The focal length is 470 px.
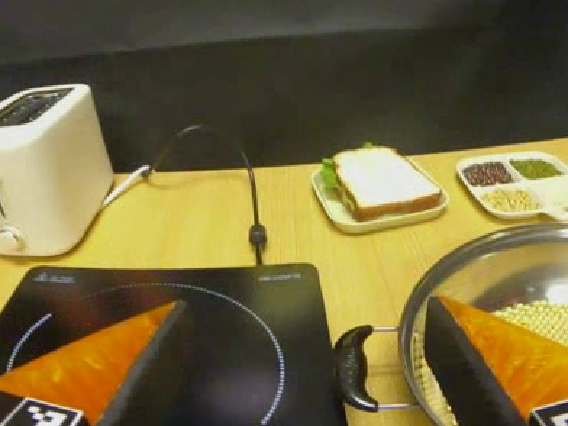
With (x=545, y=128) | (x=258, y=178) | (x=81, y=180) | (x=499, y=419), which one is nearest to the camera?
(x=499, y=419)

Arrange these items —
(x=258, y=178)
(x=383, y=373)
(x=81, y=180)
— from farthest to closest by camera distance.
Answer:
1. (x=258, y=178)
2. (x=81, y=180)
3. (x=383, y=373)

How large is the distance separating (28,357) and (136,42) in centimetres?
52.8

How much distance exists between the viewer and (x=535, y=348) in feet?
0.370

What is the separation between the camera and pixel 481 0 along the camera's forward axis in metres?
0.611

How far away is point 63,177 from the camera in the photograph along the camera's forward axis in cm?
45.8

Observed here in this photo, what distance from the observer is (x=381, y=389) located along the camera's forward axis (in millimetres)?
295

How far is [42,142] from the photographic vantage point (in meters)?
0.417

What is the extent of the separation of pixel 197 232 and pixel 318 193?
0.151 m

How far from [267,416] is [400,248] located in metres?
0.266

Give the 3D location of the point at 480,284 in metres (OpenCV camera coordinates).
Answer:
(0.142, 0.067, 0.320)

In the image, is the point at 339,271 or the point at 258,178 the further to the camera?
the point at 258,178

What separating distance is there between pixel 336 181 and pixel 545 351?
45.2 centimetres

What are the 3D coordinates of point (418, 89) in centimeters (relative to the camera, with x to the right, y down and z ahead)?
(21.4, -21.8, 68.8)

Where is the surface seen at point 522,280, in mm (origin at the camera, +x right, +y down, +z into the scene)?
(181, 68, 325)

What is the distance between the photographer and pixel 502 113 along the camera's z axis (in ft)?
2.358

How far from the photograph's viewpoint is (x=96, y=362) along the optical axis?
11.6cm

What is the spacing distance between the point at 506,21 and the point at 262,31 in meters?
0.400

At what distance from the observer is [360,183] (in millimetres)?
523

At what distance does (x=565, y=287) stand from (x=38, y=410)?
355mm

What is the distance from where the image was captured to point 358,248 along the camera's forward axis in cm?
46.6

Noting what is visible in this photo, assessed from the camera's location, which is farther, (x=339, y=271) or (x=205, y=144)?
(x=205, y=144)

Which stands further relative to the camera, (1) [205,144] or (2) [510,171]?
(1) [205,144]
